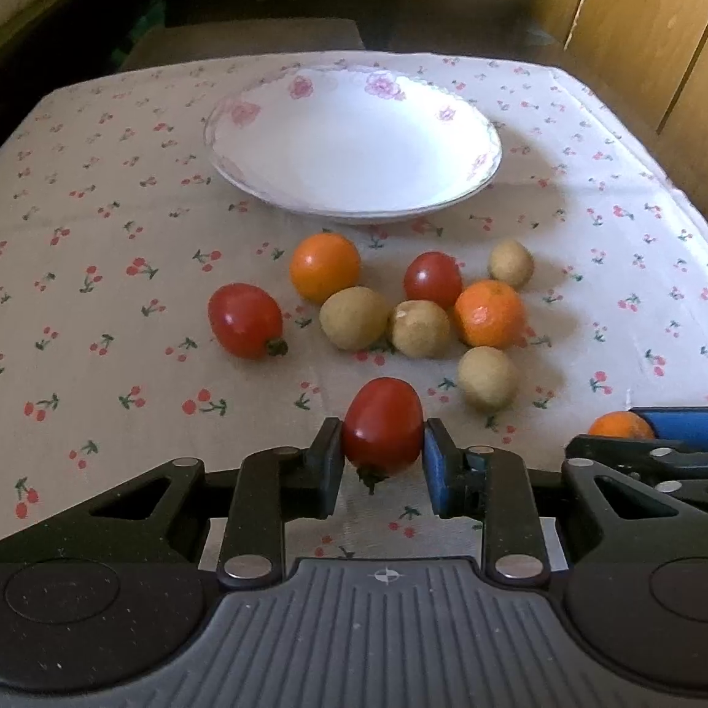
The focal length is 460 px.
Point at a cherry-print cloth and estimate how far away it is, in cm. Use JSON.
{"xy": [50, 279], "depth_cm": 20.6}
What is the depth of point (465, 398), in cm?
20.5
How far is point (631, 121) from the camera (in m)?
0.84
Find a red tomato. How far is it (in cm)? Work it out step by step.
Location: (383, 426)
Edge pixels: (362, 387), (404, 470)
Size in the image = √((404 − 362)² + (470 − 387)²) = 93 px
True size ≈ 3.1 cm
Depth = focal length × true size ÷ size in the image = 460 × 3.1 ÷ 93 = 15.3 cm
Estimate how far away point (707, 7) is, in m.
0.54
